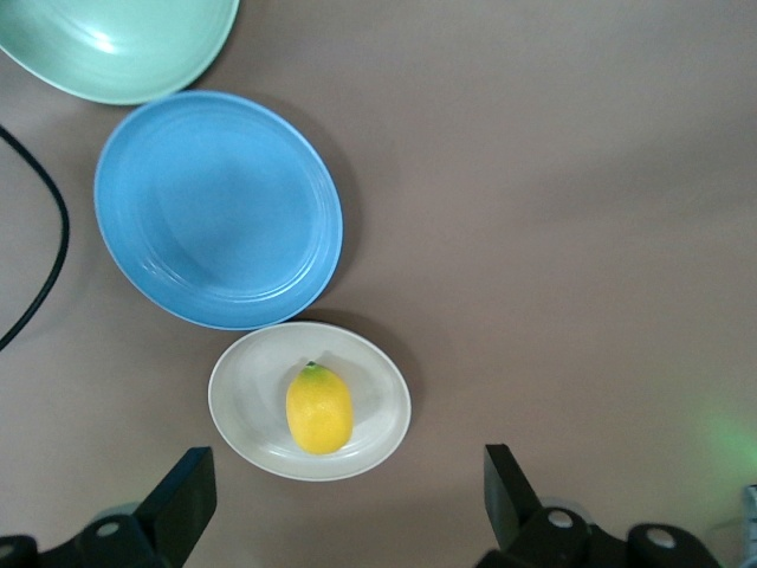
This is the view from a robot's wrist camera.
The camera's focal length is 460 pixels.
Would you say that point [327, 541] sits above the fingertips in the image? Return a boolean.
False
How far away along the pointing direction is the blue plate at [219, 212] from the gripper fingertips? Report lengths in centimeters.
22.9 cm
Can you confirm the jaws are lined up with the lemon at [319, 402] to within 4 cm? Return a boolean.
False
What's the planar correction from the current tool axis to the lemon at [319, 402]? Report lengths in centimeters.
Left by 4.1 cm and down by 7.0 cm
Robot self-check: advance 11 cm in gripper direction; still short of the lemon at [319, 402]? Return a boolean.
True
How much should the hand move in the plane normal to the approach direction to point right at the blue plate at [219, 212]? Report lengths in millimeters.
Left by 121 mm and up by 95 mm
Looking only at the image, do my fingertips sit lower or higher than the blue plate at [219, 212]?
Lower
